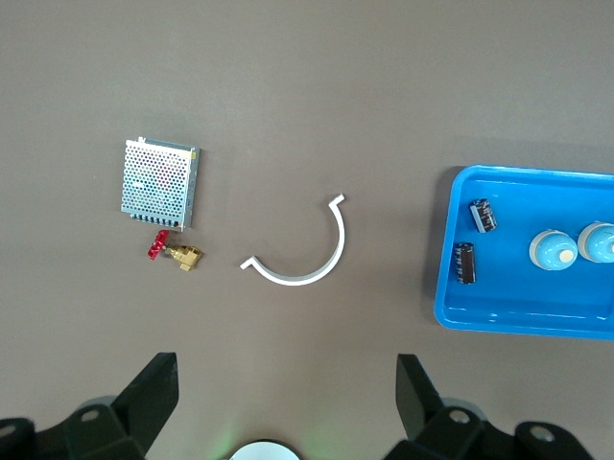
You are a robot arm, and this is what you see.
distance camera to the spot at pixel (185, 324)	64.3 cm.
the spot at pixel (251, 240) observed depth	61.0 cm.
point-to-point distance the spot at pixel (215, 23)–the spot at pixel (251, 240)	33.0 cm.
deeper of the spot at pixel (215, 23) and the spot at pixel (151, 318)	The spot at pixel (151, 318).
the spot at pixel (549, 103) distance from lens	55.3 cm.
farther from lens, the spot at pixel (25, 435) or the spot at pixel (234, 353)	The spot at pixel (234, 353).
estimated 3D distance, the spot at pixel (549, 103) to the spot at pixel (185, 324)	68.1 cm.
